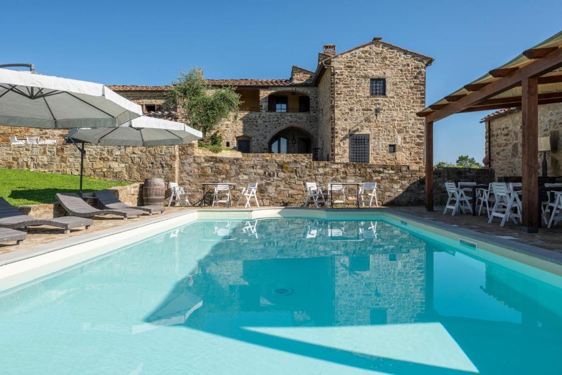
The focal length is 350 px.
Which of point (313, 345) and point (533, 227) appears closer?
point (313, 345)

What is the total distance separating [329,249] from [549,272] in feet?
9.03

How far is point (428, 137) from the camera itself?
924 cm

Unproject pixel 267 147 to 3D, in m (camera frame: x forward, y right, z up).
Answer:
(20.84, -0.80, 2.37)

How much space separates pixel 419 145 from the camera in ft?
55.6

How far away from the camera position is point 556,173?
1141cm

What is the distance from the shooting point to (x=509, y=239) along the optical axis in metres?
4.97

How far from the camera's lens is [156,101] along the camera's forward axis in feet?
68.9

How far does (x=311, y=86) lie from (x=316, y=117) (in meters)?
1.82

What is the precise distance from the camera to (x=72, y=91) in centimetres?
422

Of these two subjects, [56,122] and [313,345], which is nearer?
[313,345]

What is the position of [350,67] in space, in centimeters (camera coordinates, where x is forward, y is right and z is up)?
(1680, 331, 570)

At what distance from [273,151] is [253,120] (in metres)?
2.65

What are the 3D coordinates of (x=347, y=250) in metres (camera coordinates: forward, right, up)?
(5.44, 1.02, -0.97)

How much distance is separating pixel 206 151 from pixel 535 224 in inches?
417

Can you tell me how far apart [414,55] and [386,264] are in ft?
49.7

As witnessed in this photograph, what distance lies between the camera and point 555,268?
140 inches

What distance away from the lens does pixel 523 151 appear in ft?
18.6

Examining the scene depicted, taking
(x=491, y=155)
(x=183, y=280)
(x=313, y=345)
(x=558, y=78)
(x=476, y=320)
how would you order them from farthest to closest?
1. (x=491, y=155)
2. (x=558, y=78)
3. (x=183, y=280)
4. (x=476, y=320)
5. (x=313, y=345)

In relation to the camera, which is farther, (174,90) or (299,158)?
(174,90)

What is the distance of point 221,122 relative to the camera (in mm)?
19891

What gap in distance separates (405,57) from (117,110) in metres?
15.0

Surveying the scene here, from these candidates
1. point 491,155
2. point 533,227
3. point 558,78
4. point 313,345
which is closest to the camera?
point 313,345
